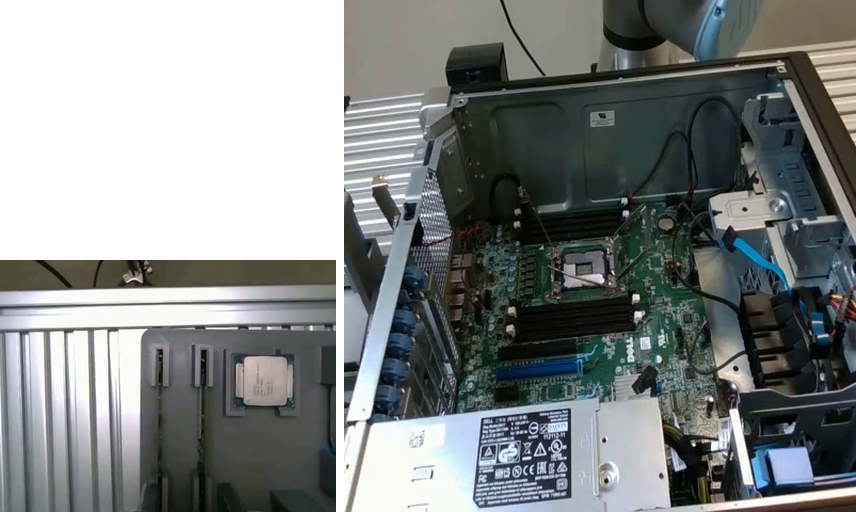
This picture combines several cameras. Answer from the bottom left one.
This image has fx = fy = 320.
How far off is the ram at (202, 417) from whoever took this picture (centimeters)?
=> roughly 27.7 centimetres
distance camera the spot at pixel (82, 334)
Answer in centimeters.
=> roughly 28.4 centimetres
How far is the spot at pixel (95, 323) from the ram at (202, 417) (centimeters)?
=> roughly 12.7 centimetres
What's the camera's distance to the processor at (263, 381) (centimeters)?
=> roughly 27.0 centimetres
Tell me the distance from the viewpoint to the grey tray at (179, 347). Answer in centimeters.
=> roughly 27.9 centimetres
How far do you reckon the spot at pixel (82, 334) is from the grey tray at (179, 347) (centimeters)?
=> roughly 8.9 centimetres
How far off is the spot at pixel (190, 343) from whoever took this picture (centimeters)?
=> roughly 28.0 centimetres
